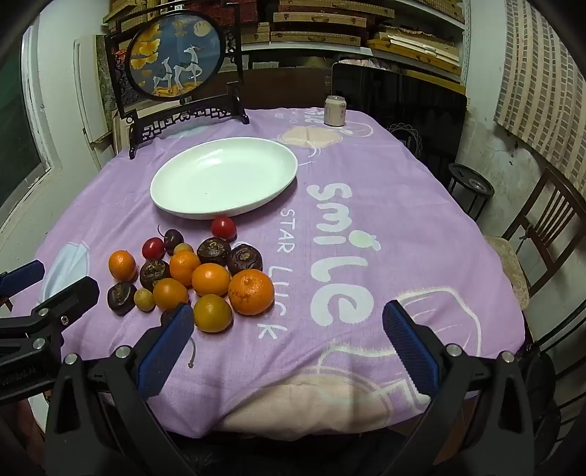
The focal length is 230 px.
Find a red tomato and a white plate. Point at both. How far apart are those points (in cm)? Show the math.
Red tomato: pixel (222, 227), depth: about 26.8 cm
White plate: pixel (226, 177), depth: about 37.9 cm
Offset across the image: about 9.9 cm
Depth offset = 37.9 - 26.8 = 11.1 cm
Distance = sqrt(offset across the image^2 + depth offset^2) = sqrt(9.9^2 + 11.1^2) = 14.9 cm
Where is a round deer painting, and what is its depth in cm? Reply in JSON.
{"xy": [186, 63], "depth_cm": 45.6}
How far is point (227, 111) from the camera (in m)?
0.645
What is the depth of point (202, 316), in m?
0.183
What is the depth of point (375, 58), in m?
1.001
